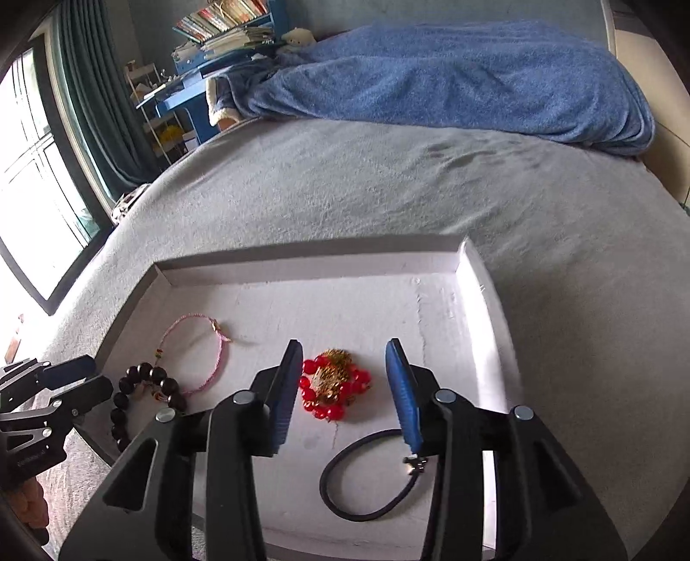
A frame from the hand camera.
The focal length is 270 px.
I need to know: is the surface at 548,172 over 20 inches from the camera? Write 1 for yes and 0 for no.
0

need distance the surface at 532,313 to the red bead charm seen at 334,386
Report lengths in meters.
Straight line: 0.149 meters.

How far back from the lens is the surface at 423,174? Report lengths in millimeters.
Approximately 313 millimeters.

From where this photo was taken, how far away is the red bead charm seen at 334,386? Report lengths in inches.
5.4 inches.

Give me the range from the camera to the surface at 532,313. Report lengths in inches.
Around 6.2 inches.

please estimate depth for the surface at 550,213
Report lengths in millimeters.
About 230 millimeters from the camera.

